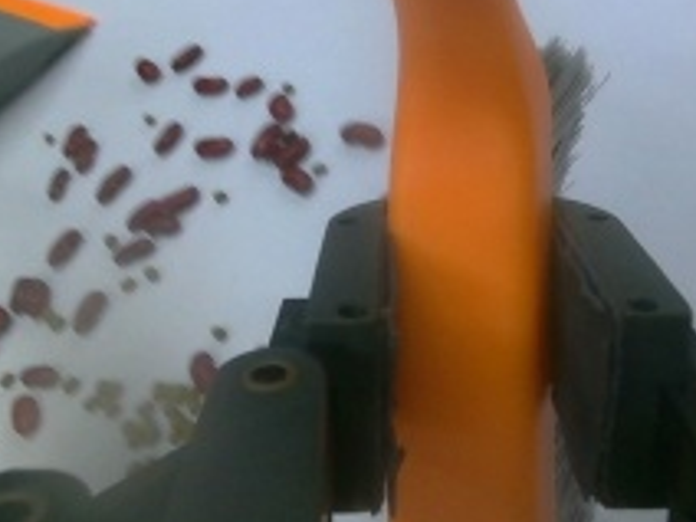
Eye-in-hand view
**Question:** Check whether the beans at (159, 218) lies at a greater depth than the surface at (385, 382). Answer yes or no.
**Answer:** Yes.

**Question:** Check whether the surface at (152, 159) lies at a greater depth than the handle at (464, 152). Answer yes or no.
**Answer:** Yes.

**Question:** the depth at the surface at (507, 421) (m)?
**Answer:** 0.086 meters.

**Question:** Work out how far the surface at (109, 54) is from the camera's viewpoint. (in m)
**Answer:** 0.342 meters.

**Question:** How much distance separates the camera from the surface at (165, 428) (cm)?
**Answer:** 23.2 centimeters.

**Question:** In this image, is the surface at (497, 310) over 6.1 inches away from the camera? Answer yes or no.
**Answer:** No.

